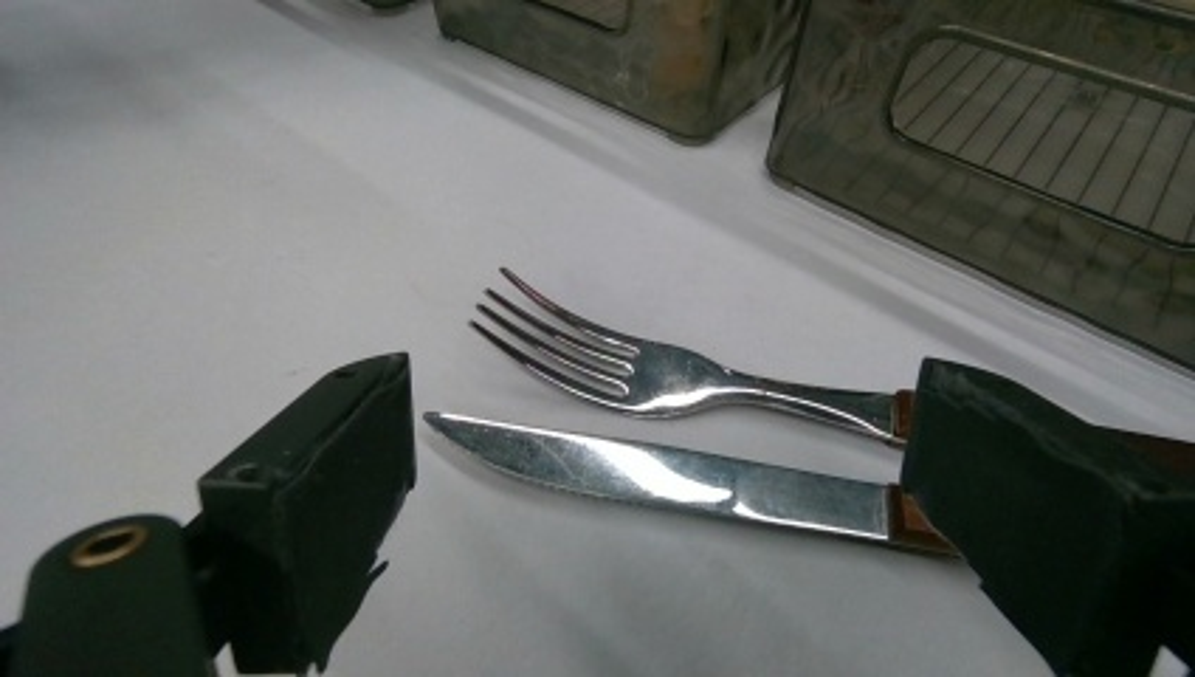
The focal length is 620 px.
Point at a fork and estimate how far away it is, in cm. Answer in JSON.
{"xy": [644, 376], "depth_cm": 16.0}
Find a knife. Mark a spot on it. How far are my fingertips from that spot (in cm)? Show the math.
Where the fingertips would meet: pixel (645, 374), depth ≈ 11.2 cm
Knife: pixel (644, 472), depth ≈ 14.2 cm
Ahead = object depth − fingertip depth = 14.2 − 11.2 = 3.0 cm
Right of the fingertips ≈ 0.2 cm
Down from the fingertips ≈ 2.4 cm
Total distance = √(ahead² + right² + down²) = √(3.0² + 0.2² + 2.4²) = 3.8 cm
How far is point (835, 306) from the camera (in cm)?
17.6
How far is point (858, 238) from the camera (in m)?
0.19
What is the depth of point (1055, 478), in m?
0.07
